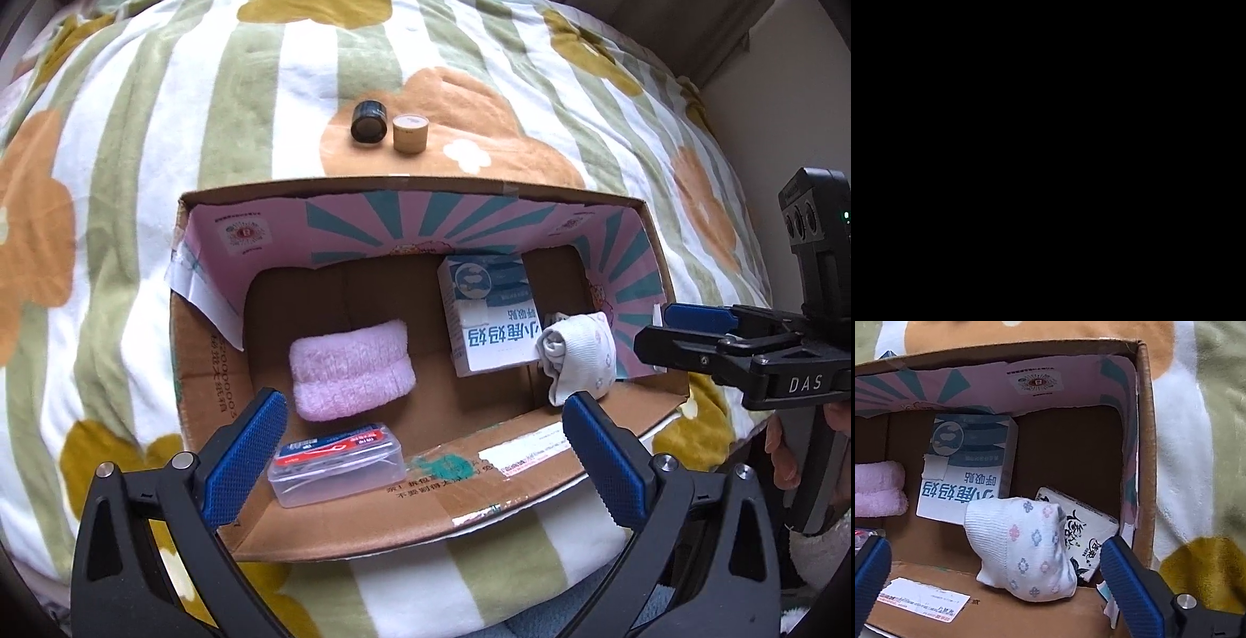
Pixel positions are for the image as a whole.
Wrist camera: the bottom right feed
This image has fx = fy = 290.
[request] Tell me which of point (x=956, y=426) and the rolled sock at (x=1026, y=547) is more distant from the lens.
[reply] point (x=956, y=426)
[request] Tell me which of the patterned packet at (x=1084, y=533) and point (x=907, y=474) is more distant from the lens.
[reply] point (x=907, y=474)
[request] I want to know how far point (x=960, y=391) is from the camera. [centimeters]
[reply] around 18.6 centimeters
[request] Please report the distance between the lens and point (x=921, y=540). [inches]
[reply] around 9.1 inches
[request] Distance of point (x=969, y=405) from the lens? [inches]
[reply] around 8.2 inches
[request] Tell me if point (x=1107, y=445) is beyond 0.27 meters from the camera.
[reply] no
